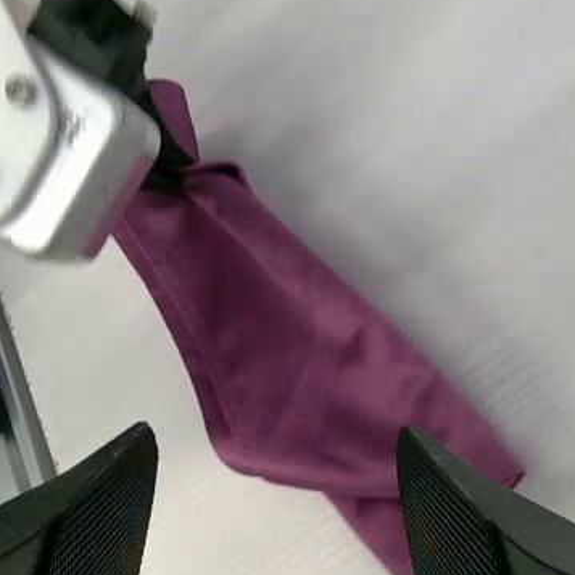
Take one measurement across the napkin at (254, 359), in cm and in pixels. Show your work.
Physical size ≈ 8.8 cm
Edges: (201, 409), (343, 278)
Size in the image = √((343 - 201)² + (409 - 278)²) = 193 px
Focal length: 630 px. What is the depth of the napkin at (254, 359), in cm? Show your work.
Depth = focal length · physical size / size in the image = 630 · 8.8 / 193 = 28.7 cm
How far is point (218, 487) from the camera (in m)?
0.293
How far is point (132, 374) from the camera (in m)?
0.330
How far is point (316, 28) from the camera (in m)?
0.314
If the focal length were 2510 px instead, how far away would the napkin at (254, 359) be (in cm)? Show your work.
Depth = focal length · physical size / size in the image = 2510 · 8.8 / 193 = 114.4 cm
